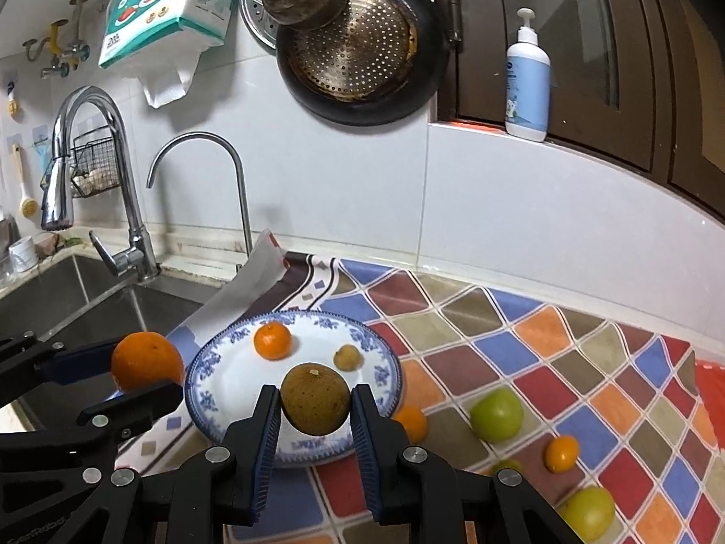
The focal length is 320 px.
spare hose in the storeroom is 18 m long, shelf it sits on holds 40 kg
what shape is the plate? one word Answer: Round
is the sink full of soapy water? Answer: No, there's no soapy water filling the sink.
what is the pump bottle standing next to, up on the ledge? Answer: The pump bottle is next to the dark brown window frame or cabinet.
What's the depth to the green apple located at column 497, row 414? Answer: Maybe 228 millimetres.
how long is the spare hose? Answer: The spare hose is 18 m long.
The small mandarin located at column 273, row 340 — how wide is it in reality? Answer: My estimate is 43 millimetres.
